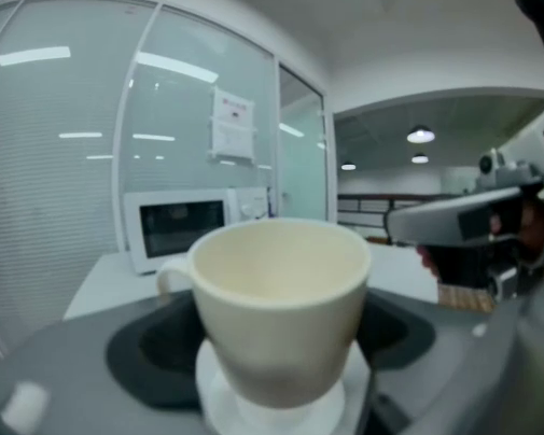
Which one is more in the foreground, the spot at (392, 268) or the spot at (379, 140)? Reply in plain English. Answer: Of the spot at (392, 268) and the spot at (379, 140), the camera is closer to the spot at (392, 268).
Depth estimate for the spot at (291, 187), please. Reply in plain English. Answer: In camera coordinates, the spot at (291, 187) has a depth of 6.3 ft.
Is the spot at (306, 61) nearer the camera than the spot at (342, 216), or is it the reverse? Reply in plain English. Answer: Comparing how far the spot at (306, 61) and the spot at (342, 216) are from the camera, the nearer is the spot at (306, 61).
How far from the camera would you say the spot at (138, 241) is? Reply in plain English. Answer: Looking through the camera, the spot at (138, 241) is about 1.3 ft away.
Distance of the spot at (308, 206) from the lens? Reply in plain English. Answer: From where the picture was taken, the spot at (308, 206) is about 6.7 ft away.
